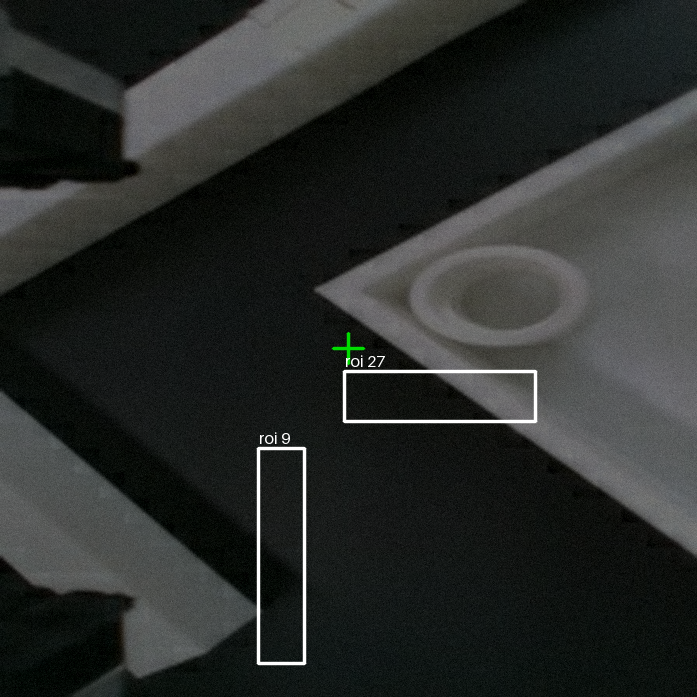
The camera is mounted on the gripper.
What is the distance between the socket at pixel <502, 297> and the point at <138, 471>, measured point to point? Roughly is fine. 115mm
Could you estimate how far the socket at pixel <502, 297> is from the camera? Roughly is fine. 181mm
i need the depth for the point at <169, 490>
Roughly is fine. 211mm
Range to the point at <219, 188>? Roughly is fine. 203mm
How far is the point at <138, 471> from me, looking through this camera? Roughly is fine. 213mm
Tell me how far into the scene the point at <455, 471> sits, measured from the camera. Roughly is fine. 189mm
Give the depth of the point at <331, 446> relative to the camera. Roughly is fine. 198mm
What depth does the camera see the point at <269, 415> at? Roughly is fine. 202mm
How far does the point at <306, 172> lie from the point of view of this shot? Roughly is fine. 196mm
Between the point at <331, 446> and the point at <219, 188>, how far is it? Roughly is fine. 109mm
